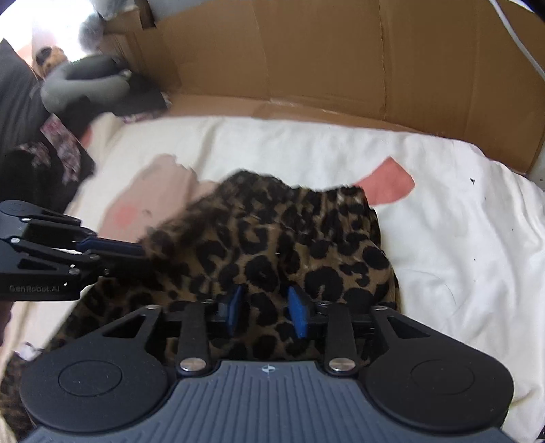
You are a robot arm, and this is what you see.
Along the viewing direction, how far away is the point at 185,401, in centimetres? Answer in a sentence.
From the viewpoint of this photo, the point at 185,401 is 4.4cm away.
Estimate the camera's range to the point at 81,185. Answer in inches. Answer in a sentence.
Looking through the camera, the point at 81,185 is about 13.5in away.
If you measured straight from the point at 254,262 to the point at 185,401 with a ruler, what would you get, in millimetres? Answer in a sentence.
The direct distance between the point at 254,262 and the point at 185,401 works out to 118mm.
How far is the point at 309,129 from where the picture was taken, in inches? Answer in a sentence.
Relative to the camera, the point at 309,129 sits at a depth of 11.8in.
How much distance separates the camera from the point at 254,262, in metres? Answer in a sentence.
From the viewpoint of this photo, the point at 254,262 is 0.160m away.
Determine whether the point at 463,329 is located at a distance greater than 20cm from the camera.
no
